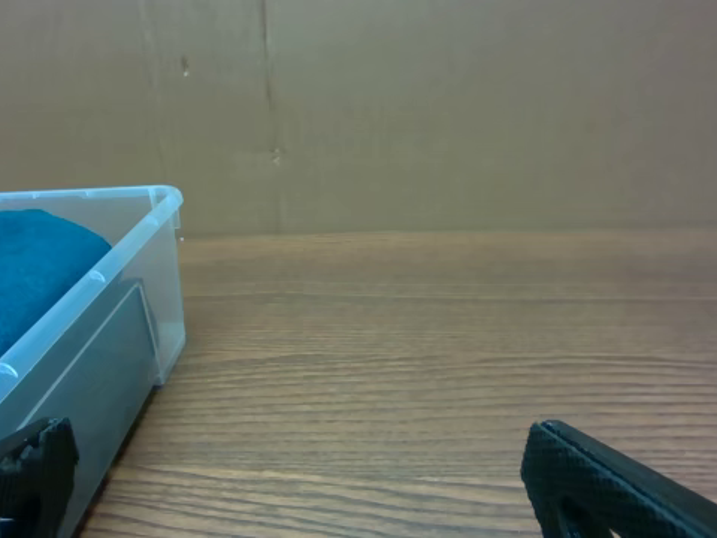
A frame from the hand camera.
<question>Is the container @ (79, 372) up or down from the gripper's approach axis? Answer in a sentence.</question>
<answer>The gripper should go down.</answer>
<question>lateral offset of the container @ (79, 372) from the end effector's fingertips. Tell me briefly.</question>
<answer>0.122 meters left.</answer>
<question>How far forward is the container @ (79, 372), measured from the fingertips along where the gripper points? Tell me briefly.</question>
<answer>0.146 meters in the pointing direction.</answer>
